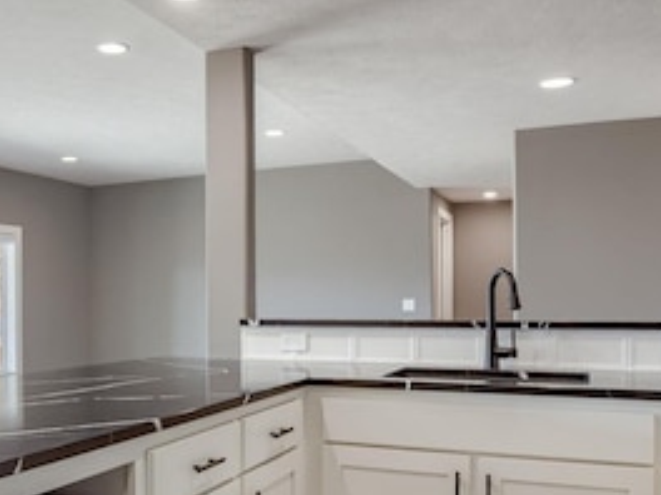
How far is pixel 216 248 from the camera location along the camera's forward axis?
335cm

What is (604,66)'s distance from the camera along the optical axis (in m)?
3.96

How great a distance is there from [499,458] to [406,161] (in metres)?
4.12

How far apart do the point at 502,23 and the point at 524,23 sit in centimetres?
9

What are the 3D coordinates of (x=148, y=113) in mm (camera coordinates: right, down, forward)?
(-1197, -866, 5056)

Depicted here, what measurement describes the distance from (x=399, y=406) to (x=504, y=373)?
23.9 inches

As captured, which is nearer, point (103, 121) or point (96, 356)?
point (103, 121)

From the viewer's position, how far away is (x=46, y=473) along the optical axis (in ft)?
4.00

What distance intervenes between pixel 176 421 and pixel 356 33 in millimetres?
2108

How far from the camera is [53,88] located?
4.35m

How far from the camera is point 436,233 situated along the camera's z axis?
7.53 m

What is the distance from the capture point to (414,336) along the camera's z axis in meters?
3.11

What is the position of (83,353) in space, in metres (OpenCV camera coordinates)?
(-2.60, 1.12, 7.82)

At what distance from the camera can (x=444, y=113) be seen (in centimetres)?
478

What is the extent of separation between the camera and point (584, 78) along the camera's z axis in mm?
4162

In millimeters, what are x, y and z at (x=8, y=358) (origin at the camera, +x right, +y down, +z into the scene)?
(-3014, 1034, 6837)

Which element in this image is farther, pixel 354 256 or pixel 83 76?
pixel 354 256

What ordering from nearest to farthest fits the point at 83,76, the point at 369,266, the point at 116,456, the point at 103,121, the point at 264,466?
1. the point at 116,456
2. the point at 264,466
3. the point at 83,76
4. the point at 103,121
5. the point at 369,266

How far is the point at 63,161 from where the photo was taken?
259 inches

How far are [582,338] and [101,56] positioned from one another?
101 inches

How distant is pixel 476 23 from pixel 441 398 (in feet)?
5.31

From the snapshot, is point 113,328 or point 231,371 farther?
point 113,328

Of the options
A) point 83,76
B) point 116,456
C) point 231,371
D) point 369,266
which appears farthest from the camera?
point 369,266
